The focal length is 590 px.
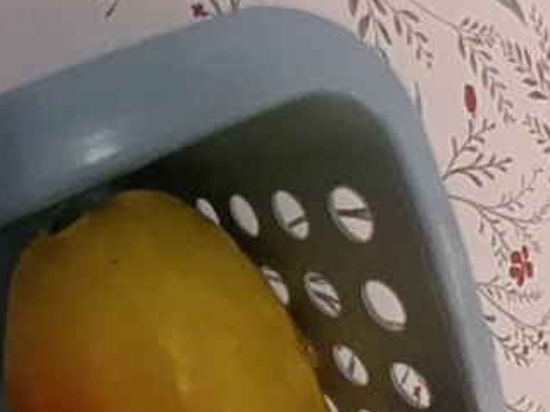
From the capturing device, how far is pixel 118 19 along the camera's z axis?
5.31 inches

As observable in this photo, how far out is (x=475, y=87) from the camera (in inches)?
7.58

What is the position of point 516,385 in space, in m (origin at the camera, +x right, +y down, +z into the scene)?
(0.093, 0.068, 0.206)

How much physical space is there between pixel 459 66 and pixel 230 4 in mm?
85

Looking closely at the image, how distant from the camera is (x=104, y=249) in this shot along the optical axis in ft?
0.268

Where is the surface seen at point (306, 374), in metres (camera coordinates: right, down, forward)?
(0.005, 0.026, 0.090)

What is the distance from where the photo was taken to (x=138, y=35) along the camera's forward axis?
13.7cm

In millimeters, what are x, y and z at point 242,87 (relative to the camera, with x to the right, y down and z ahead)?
(-3, -13, 62)

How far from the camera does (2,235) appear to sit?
12.2 centimetres

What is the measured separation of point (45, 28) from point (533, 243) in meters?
0.181

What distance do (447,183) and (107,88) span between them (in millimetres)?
149

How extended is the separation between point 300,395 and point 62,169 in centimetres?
5.1

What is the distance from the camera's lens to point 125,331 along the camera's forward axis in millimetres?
76

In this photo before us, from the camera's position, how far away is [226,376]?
0.078 metres

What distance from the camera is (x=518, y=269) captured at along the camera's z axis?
0.204 meters

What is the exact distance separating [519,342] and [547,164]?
0.067 m

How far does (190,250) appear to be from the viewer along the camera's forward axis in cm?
8.5

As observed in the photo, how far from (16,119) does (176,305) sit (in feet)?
0.120
